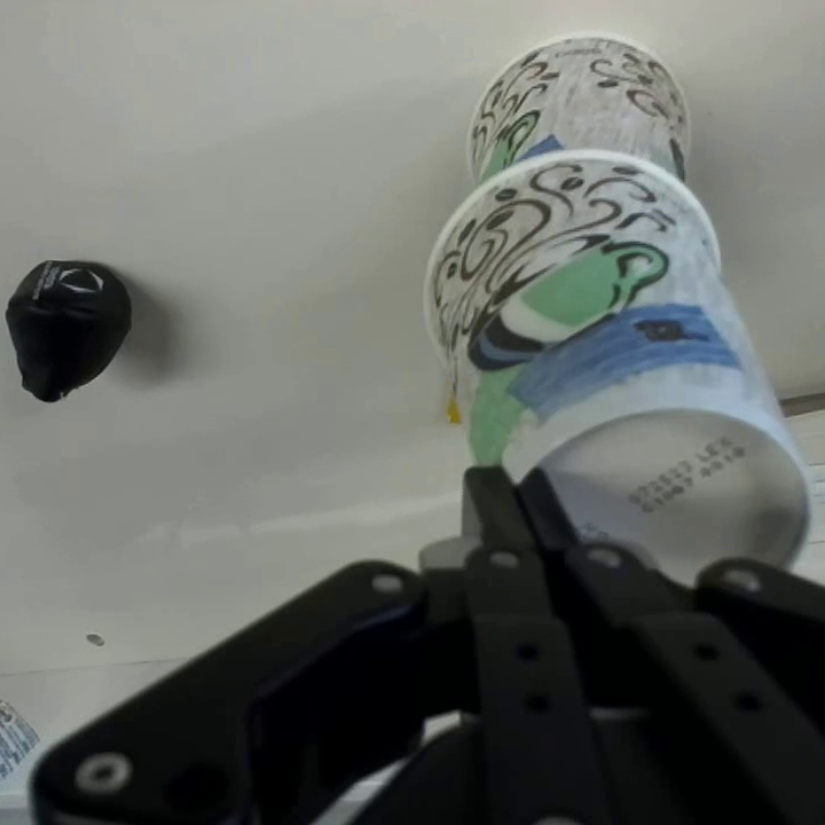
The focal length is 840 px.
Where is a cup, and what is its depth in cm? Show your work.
Position in the image: (590, 339)
Edges: (468, 435), (744, 327)
Apparent size = √((744 − 468)² + (435 − 327)²) = 296 px
Physical size ≈ 6.3 cm
Distance from the camera = focal length × physical size ÷ apparent size = 840 × 6.3 ÷ 296 = 17.9 cm
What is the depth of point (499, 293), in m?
0.20
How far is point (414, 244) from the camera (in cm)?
38.6
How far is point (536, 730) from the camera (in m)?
0.08
